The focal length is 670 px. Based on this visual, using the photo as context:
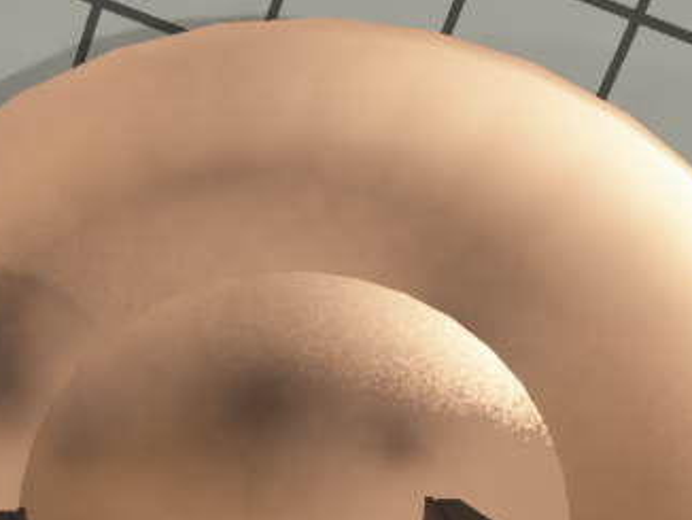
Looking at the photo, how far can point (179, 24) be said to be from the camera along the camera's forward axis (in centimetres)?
15.4

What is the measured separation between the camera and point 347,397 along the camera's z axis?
0.160 meters

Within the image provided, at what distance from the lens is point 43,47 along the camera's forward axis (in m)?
0.150

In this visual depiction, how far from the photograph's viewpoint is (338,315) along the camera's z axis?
158 mm

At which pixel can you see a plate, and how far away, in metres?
(287, 417), 0.159 metres

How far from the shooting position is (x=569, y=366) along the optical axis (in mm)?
162

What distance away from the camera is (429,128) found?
0.475 ft

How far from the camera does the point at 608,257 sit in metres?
0.153
